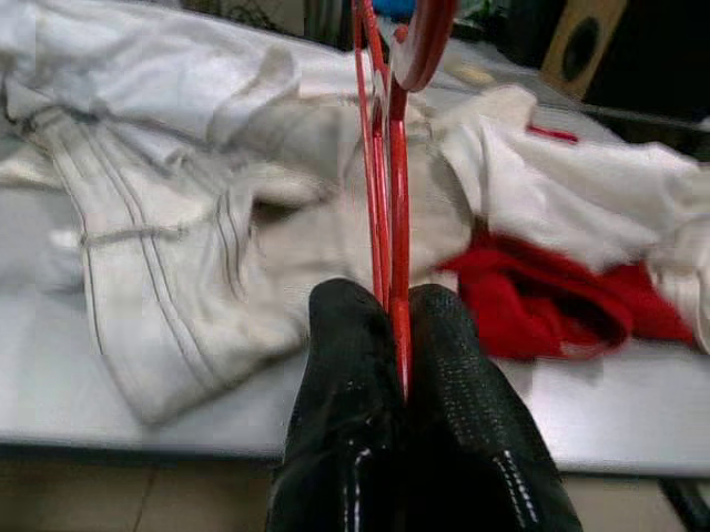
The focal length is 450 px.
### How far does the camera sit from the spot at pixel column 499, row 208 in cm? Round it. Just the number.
27

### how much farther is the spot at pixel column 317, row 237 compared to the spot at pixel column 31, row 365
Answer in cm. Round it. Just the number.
6

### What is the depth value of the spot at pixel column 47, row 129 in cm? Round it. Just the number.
32

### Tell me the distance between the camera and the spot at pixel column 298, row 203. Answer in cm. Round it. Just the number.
25

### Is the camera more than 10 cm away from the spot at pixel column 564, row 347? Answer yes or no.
Yes.

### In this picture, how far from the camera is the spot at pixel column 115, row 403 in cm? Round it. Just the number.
18

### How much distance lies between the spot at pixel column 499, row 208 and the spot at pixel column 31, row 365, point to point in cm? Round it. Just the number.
25

